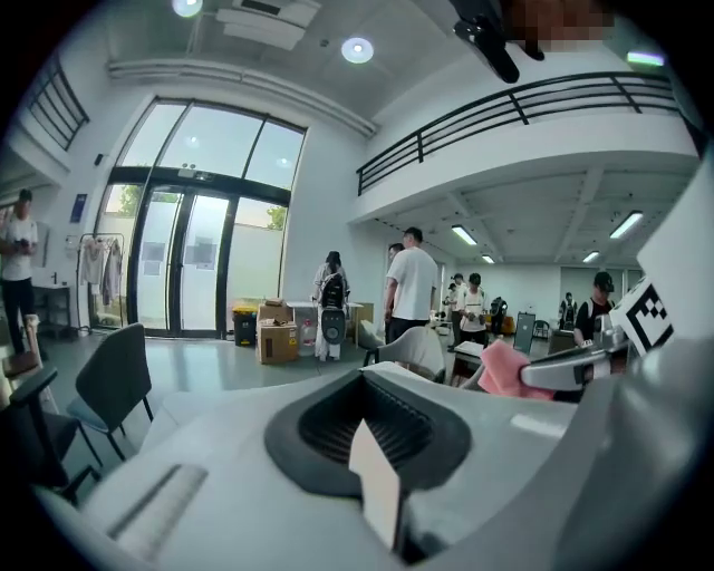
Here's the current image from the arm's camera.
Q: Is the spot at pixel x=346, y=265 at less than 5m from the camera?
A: yes
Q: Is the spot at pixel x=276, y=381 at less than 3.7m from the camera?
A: yes
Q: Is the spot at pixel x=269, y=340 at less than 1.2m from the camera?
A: no
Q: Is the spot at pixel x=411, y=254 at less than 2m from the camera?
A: yes
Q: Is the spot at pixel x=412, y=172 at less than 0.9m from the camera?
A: no
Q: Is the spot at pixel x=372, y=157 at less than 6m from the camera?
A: yes
